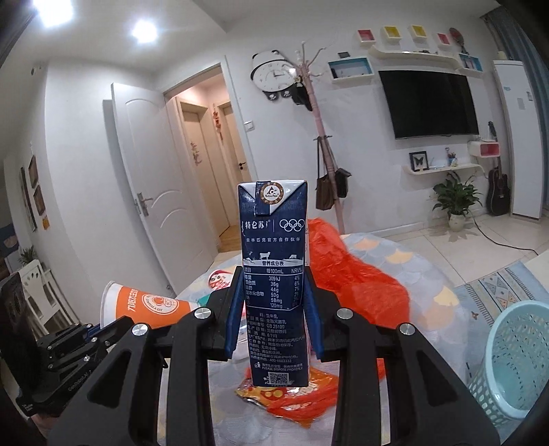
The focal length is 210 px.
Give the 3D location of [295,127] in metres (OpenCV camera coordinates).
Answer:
(0.176, -0.800, 1.644)

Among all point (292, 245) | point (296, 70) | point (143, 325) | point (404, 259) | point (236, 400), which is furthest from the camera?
point (296, 70)

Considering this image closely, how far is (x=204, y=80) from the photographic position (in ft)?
5.785

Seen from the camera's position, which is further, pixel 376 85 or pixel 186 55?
pixel 186 55

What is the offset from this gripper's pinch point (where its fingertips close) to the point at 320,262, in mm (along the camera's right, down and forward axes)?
(61, 18, 150)

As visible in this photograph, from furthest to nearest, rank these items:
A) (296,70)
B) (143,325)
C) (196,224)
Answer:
1. (196,224)
2. (296,70)
3. (143,325)

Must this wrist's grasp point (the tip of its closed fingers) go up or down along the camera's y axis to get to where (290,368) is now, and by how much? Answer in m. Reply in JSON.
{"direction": "down", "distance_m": 0.042}

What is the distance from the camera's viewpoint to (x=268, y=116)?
5.437 feet

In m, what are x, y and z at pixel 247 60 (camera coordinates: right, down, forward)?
(-0.249, -1.463, 1.478)

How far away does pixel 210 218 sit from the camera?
8.197 ft

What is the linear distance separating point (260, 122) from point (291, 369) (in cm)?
186.1

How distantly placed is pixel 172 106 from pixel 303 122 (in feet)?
5.007

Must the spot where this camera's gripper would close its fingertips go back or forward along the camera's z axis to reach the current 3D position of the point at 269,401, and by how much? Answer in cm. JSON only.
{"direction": "forward", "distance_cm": 5.0}

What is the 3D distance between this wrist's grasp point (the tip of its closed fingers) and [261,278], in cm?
3.5

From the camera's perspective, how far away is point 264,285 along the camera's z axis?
9.6cm

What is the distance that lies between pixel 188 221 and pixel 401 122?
2.200m

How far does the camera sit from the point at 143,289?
4.580ft

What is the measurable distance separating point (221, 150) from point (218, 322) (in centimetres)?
332.0

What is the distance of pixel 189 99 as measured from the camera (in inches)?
94.54

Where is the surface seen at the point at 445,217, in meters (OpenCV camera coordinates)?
(1.671, -0.051, 1.579)

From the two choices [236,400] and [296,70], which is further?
[296,70]

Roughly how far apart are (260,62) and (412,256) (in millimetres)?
1872

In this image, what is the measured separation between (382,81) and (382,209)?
1.138 meters

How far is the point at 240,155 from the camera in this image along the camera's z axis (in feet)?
11.038

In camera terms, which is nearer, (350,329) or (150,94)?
(350,329)

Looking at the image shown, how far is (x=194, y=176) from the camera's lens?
2.306 meters

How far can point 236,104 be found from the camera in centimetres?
166.7
